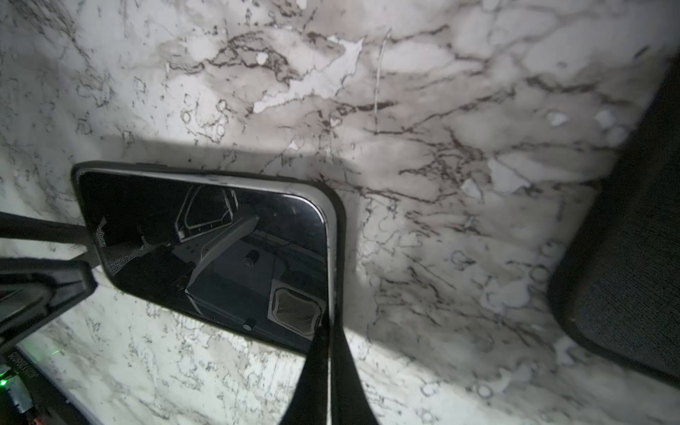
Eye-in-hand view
- In the wrist-mounted camera's picture, how far above or below the tool's aim does the case @ (340, 236) appear?
a. down by 1.5 in
b. up by 1.5 in
- b.
- Where does the case @ (340, 236) sit laterally compared with the fingertips?
- right by 0.2 in
- Camera distance of the case @ (340, 236)?
a. 3.5 in
b. 1.7 in
c. 0.8 in
- a.
